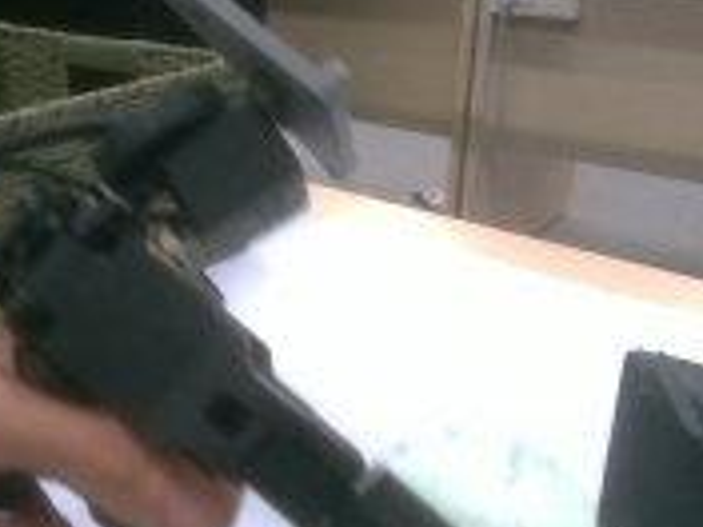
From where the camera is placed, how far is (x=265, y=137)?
195 mm

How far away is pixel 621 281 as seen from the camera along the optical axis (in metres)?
0.561

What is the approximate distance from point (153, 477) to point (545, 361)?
0.313 meters

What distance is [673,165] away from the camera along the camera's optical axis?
4.102 feet

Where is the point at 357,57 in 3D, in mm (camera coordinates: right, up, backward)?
(4, 331, -1459)

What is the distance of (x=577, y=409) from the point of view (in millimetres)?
413

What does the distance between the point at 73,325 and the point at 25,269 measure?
0.016 metres

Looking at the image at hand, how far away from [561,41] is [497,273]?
79.1 centimetres

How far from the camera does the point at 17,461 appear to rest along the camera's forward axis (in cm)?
17.0

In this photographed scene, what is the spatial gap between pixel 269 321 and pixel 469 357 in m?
0.105

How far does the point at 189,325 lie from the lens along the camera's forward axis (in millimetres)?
168

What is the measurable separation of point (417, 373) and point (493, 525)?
8.34 inches

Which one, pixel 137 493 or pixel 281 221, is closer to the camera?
pixel 137 493

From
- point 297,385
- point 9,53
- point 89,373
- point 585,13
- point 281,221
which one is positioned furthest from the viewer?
point 585,13

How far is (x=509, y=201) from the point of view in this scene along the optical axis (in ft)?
4.652

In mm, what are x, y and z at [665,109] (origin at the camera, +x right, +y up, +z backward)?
(395, 194, -1215)

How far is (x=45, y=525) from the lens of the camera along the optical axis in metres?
0.198

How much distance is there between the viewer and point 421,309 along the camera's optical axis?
1.631 ft

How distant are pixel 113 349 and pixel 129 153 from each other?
1.81 inches

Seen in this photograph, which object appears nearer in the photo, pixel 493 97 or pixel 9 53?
pixel 9 53

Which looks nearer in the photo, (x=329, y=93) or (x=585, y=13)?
(x=329, y=93)

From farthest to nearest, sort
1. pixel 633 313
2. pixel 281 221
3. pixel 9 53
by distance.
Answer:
pixel 9 53 > pixel 633 313 > pixel 281 221

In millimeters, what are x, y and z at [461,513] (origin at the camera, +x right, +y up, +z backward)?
(28, -64, -225)
